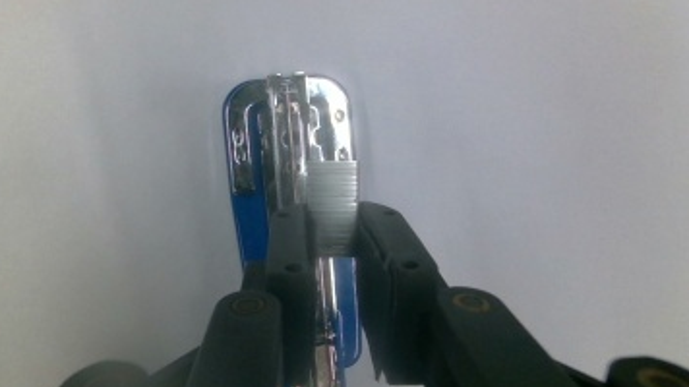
gripper aperture needed for the staple strip? No need to be exact.
=> 1 centimeter
What's the distance from my viewpoint to the staple strip? No need to be exact.
=> 10 centimeters
